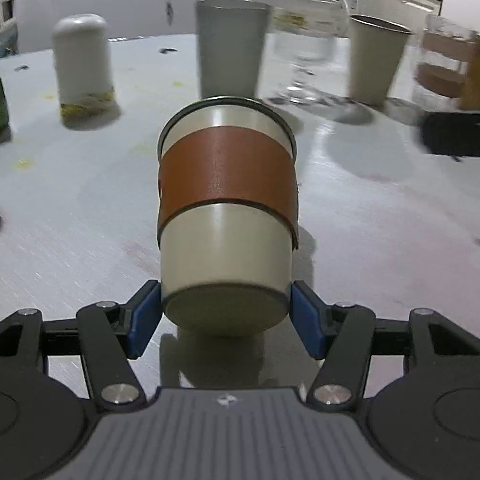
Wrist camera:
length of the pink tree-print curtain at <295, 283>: Can't see any pink tree-print curtain
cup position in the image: <224, 210>
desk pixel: <33, 239>
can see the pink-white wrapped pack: False
